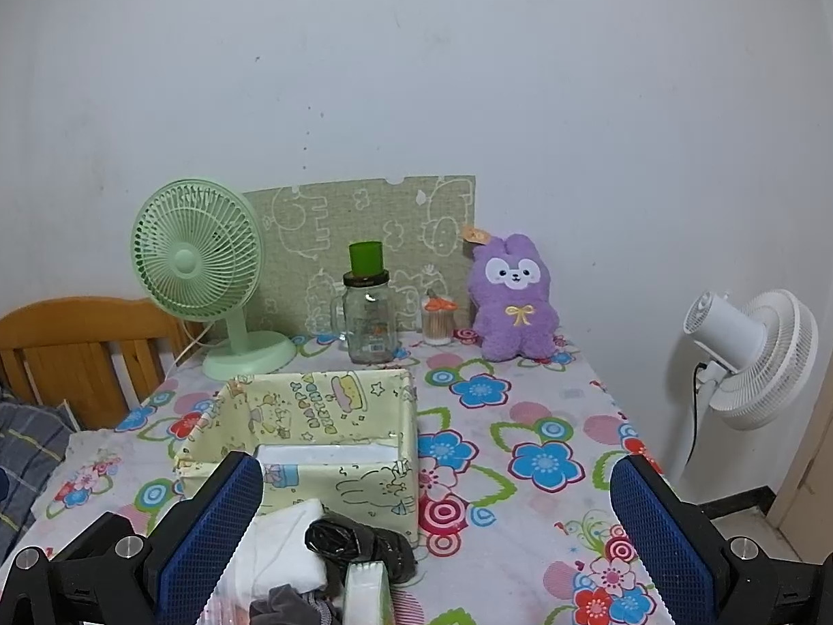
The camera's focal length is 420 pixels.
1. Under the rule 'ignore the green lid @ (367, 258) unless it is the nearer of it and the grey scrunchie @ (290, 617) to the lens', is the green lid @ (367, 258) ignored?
Yes
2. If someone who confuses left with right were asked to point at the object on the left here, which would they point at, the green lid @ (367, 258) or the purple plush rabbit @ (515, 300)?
The purple plush rabbit
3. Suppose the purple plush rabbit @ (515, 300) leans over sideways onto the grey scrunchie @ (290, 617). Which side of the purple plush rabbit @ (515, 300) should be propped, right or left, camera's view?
Left
